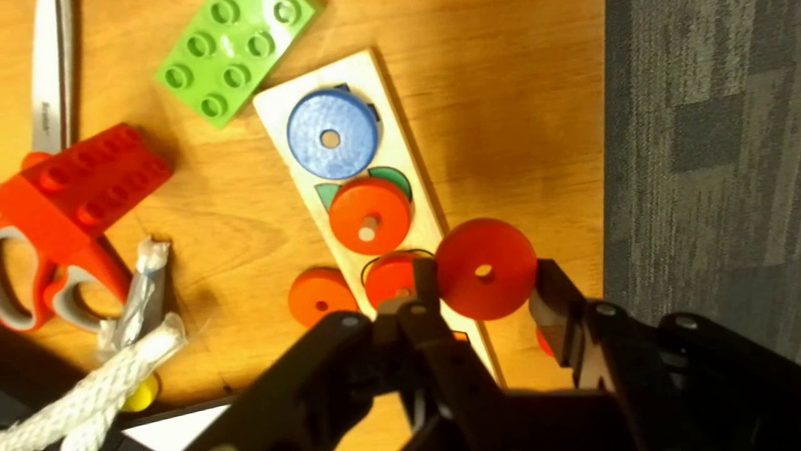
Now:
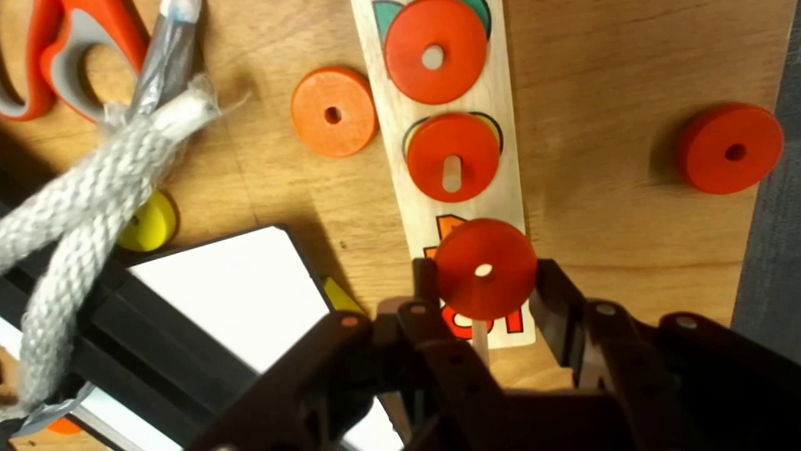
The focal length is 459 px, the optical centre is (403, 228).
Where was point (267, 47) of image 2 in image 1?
[222, 274]
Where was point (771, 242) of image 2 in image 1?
[716, 253]
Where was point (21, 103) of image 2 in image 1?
[27, 315]
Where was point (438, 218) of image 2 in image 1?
hidden
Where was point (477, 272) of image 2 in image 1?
moved
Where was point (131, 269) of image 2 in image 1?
[125, 432]
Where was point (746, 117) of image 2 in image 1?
hidden
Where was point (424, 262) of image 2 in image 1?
on the gripper
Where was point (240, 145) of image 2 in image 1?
[206, 336]
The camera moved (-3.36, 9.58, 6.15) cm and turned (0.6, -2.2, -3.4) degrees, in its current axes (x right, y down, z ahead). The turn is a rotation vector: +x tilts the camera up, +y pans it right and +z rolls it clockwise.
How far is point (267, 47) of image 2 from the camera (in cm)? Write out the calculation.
Match in image 1: (222, 274)
Lens distortion: small
With the camera's turn undone = (222, 274) rotated by (-0.6, 2.2, 3.4) degrees = (239, 268)
Parallax in y = 268 - 47 = 221 px
Pixels from centre = 268 - 228 = 40 px
Depth = (focal length × move down - pixels from centre × move ahead) / parallax = (459 × 9.58 - 40 × 6.15) / 221 = (4397.22 - 246) / 221 = 4151.22 / 221 = 18.8 cm
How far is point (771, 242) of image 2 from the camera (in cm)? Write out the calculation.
Match in image 1: (716, 253)
Lens distortion: small
With the camera's turn undone = (716, 253) rotated by (-0.6, 2.2, 3.4) degrees = (741, 278)
Parallax in y = 278 - 242 = 36 px
Pixels from centre = 278 - 228 = 50 px
Depth = (focal length × move down - pixels from centre × move ahead) / parallax = (459 × 9.58 - 50 × 6.15) / 36 = (4397.22 - 307.5) / 36 = 4089.72 / 36 = 113.6 cm
